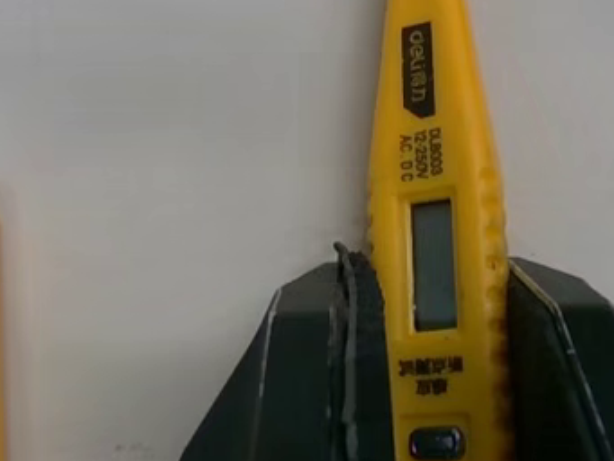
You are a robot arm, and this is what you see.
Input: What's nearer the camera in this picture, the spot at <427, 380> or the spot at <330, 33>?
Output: the spot at <427, 380>
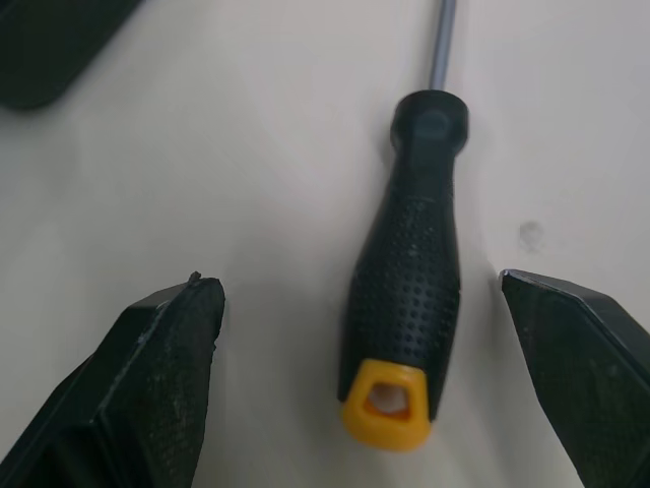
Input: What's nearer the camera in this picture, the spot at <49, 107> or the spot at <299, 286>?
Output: the spot at <299, 286>
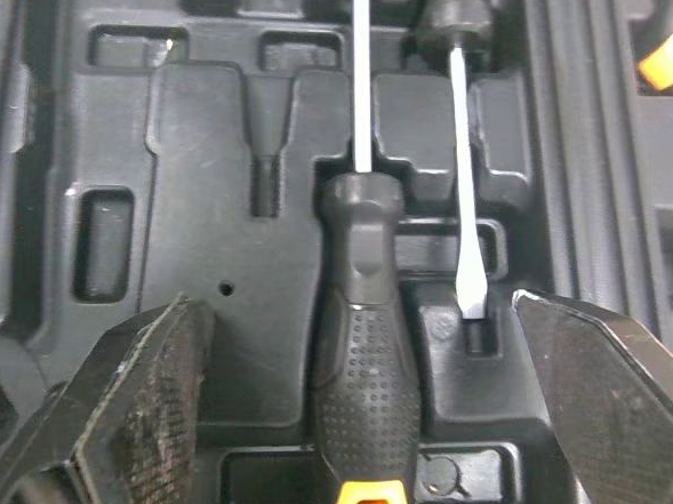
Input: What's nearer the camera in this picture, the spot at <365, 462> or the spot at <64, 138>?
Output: the spot at <365, 462>
